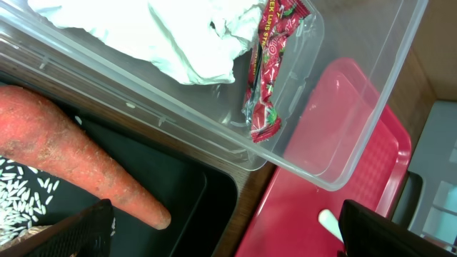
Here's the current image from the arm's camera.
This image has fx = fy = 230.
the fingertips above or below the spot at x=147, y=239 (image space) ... above
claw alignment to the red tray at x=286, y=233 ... right by 7.5 centimeters, down by 17.6 centimeters
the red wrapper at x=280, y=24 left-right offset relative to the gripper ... right by 4.4 centimeters
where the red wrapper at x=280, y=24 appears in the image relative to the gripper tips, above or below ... above
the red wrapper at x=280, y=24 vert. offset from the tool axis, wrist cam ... up by 6.6 centimeters
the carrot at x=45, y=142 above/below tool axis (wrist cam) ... up by 1.1 centimeters
